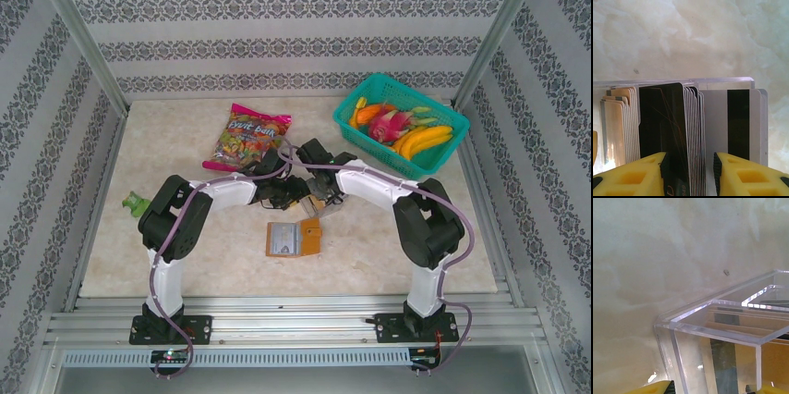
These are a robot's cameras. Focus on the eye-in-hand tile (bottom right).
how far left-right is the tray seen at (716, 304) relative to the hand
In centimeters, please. right by 0.3
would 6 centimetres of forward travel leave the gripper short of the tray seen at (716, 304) nope
